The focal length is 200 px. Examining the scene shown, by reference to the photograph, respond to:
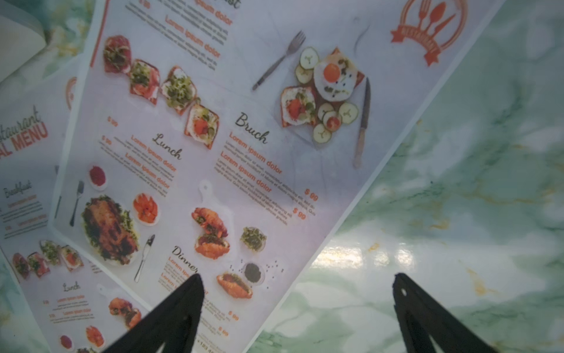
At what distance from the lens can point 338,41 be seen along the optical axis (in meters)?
0.106

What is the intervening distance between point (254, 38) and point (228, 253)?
0.134m

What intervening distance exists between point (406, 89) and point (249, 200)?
111 mm

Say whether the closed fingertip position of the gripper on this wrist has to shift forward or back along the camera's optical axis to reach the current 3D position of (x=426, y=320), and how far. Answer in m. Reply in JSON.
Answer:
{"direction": "back", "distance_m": 0.024}

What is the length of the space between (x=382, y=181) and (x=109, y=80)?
19.5 cm

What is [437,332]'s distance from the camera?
0.219 ft

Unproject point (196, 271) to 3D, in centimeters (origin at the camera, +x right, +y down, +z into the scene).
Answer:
(-7.5, 7.1, 15.3)

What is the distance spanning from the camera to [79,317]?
192mm

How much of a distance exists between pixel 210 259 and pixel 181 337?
70 mm

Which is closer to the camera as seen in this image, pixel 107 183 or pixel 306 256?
pixel 306 256

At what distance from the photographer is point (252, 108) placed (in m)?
0.122

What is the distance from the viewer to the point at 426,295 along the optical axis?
0.261ft

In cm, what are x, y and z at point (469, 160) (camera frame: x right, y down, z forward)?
(9.3, -0.6, 10.4)

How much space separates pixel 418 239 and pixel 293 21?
0.447 ft

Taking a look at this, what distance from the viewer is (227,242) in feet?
0.467

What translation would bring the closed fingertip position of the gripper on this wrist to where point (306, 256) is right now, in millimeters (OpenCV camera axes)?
(8, 1, 36)

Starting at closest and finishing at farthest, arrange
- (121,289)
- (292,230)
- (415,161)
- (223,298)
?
(415,161) < (292,230) < (223,298) < (121,289)

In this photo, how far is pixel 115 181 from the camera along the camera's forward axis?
15.4 cm

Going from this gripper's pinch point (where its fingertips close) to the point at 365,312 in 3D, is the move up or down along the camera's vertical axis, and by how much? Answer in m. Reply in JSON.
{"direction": "down", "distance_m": 0.036}

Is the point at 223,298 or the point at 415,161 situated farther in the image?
the point at 223,298

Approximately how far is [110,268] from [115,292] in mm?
22

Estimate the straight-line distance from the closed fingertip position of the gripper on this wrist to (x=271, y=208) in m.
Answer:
0.048

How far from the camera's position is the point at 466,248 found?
0.112 metres

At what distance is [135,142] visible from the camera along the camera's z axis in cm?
14.4

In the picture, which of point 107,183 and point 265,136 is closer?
point 265,136

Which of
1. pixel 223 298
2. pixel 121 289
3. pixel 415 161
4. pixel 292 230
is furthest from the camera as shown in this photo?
pixel 121 289

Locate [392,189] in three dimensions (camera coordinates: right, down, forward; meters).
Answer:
(0.057, 0.009, 0.114)
